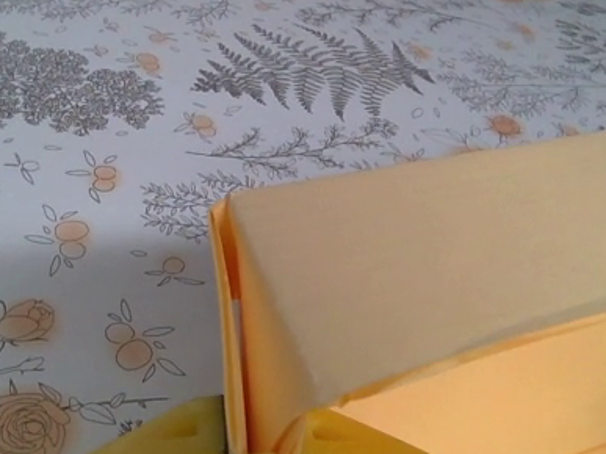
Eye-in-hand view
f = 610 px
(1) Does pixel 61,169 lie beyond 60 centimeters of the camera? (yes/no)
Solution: no
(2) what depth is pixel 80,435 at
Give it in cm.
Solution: 18.2 centimeters
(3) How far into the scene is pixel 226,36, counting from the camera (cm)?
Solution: 36.7 centimeters
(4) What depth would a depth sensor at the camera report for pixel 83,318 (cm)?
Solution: 21.0 centimeters
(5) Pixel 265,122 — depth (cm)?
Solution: 31.5 centimeters
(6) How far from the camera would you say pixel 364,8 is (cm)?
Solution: 43.8 centimeters
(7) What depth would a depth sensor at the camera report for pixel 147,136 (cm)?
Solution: 28.5 centimeters
